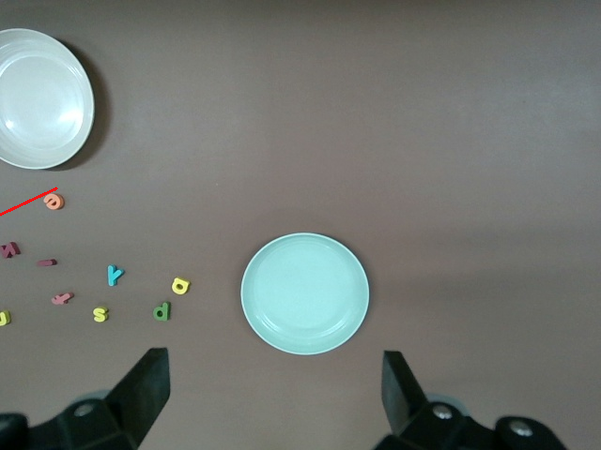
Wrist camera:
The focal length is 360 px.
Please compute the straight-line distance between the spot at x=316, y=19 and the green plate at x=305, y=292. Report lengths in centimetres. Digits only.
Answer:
41.2
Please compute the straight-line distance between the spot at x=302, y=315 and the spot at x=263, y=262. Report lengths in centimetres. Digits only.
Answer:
11.0
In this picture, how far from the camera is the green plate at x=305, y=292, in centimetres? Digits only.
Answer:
58.4
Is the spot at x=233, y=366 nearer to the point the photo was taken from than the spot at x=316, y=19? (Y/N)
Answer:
N
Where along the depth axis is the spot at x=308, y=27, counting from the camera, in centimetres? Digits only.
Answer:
52.4
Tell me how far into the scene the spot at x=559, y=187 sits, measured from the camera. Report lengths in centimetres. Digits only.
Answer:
54.3
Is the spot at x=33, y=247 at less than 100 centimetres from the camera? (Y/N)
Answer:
Y
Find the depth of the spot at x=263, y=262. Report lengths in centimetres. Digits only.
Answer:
57.4
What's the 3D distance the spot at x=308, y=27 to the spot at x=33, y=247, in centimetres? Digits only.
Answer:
56.6
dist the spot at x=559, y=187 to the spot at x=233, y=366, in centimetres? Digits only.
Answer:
59.2
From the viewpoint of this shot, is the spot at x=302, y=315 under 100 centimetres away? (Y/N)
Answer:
Y
